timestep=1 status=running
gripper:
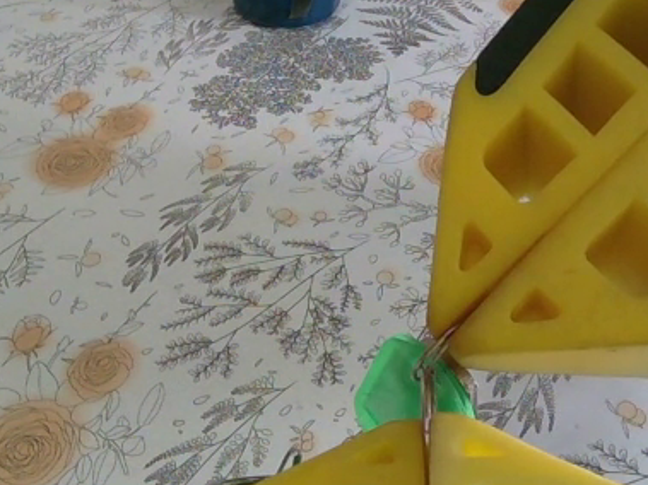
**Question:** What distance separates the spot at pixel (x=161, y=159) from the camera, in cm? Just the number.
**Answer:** 40.5

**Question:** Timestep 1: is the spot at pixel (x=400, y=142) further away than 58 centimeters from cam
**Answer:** No

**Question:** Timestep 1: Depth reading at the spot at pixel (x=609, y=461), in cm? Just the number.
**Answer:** 27.8

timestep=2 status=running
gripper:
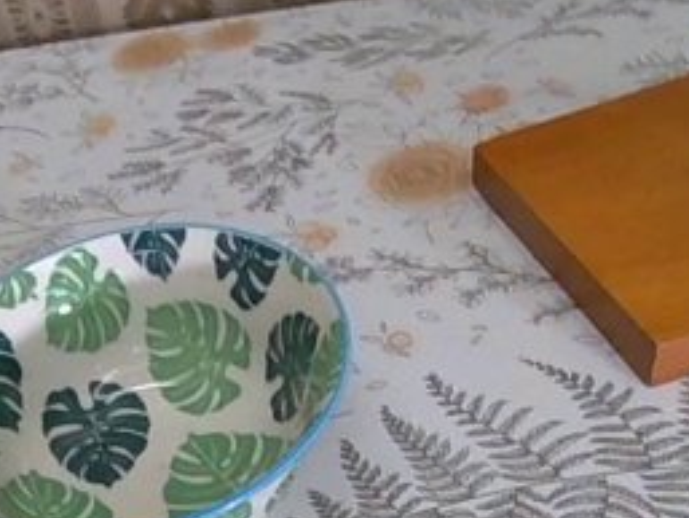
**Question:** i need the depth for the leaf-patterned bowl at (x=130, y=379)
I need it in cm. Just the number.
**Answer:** 33.1

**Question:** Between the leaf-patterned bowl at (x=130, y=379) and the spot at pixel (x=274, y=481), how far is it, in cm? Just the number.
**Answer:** 10.3

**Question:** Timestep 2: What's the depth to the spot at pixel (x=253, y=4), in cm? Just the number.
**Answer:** 56.9

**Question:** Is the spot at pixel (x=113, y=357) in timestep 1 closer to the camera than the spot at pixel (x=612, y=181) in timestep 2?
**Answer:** Yes

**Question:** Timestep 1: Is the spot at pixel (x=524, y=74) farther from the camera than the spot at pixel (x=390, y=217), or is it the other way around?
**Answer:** spot at pixel (x=390, y=217)

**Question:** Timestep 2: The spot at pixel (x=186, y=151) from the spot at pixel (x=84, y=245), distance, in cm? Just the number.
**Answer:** 14.5

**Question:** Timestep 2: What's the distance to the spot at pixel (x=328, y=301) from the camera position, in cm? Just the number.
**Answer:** 29.2

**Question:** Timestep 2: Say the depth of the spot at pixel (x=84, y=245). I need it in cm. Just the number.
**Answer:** 32.2

